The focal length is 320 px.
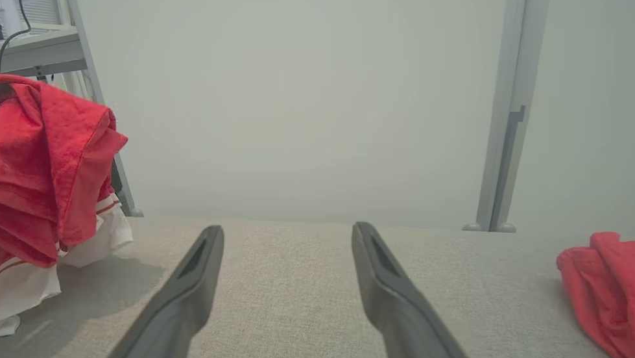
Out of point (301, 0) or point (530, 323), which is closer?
point (530, 323)

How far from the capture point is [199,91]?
78.0cm

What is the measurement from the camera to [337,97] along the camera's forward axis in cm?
72.5

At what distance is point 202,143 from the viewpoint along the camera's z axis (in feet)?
2.708

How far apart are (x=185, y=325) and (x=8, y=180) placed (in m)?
0.258

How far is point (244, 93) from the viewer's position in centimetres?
76.1

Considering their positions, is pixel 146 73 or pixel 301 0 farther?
pixel 146 73

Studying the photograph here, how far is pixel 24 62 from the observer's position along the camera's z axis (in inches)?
36.37

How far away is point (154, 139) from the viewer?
84.8 cm

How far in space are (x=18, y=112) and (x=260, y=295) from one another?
0.903 feet

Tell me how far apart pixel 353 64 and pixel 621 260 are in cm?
54.7

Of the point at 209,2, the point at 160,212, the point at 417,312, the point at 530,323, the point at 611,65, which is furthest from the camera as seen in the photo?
the point at 160,212

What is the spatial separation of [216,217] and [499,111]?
2.366 ft

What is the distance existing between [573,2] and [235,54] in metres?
0.635

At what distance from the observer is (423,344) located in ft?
0.213

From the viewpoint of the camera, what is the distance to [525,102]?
2.177ft

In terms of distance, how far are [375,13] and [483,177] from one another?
0.403 meters

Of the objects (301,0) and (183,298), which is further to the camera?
(301,0)

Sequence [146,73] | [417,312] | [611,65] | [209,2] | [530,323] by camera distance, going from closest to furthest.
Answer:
[417,312] → [530,323] → [611,65] → [209,2] → [146,73]

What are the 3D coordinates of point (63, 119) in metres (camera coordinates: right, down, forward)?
(-0.221, -0.053, 0.262)

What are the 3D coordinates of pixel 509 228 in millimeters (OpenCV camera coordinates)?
(422, 111, 741)

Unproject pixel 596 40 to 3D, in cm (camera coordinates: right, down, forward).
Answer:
(48.4, -23.9, 60.8)

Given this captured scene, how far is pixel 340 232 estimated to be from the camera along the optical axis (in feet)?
1.559
